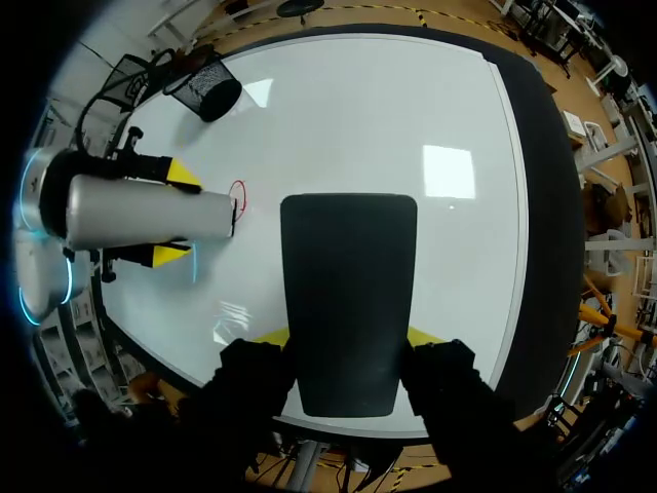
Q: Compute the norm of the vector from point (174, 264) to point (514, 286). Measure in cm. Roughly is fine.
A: 45 cm.
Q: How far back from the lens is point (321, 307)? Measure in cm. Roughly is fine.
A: 8 cm.
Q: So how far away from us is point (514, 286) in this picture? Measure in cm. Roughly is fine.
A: 19 cm.
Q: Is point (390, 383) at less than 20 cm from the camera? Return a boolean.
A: True
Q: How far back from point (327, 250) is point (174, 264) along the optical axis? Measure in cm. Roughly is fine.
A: 17 cm.
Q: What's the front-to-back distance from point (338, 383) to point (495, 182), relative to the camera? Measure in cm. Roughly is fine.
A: 10 cm.
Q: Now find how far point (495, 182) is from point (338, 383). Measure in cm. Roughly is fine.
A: 25 cm.
